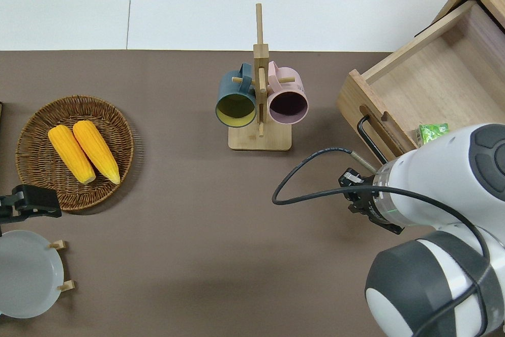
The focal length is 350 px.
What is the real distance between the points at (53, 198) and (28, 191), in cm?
4.5
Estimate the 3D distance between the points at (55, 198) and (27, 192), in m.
0.05
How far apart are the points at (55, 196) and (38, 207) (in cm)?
3.2
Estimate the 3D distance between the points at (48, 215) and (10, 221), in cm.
5.1
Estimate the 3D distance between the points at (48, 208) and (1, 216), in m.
0.05
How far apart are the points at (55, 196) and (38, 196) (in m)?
0.03
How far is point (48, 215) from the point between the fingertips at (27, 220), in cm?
5.5
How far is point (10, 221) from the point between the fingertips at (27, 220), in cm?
7.9
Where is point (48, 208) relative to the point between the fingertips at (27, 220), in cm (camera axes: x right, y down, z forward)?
6.5, -2.0, -5.4
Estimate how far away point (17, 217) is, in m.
0.45
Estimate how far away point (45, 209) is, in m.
0.48
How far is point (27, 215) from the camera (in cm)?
45.8
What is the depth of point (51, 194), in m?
0.47
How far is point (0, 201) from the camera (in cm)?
42.6
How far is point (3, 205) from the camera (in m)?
0.43
